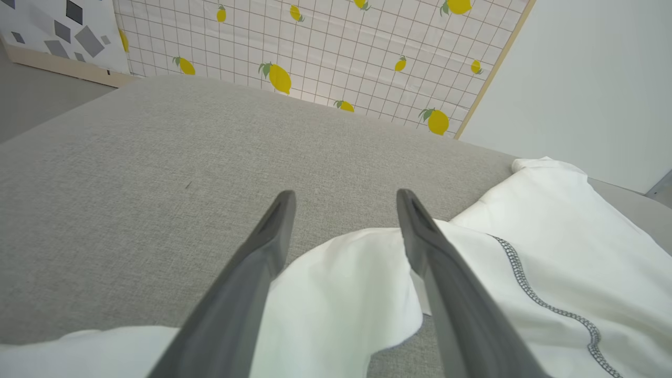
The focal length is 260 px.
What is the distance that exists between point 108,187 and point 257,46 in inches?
30.24

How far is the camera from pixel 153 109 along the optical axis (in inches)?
11.63

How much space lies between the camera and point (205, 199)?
0.672ft

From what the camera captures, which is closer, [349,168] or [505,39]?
[349,168]

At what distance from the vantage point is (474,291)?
2.48 inches

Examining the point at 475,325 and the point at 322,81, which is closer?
the point at 475,325

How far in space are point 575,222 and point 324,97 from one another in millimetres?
789

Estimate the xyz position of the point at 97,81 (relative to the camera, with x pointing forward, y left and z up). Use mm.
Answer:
(938, 916, 382)

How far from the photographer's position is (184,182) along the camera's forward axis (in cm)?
21.4

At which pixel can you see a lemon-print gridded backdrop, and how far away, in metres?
(325, 46), 0.806 metres

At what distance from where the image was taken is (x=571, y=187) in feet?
1.020

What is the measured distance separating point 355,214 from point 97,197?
203 millimetres

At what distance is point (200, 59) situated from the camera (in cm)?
86.1

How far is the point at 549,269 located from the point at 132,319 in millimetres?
283

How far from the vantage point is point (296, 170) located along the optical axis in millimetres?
254

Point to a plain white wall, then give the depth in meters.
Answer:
[588, 79], 0.923 meters

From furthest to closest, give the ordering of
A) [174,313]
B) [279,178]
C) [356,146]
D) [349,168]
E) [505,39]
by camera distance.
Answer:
1. [505,39]
2. [356,146]
3. [349,168]
4. [279,178]
5. [174,313]

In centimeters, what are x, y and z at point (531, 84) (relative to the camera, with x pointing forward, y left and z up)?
(95.8, -74.8, 36.7)

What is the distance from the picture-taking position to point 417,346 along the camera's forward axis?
158 millimetres
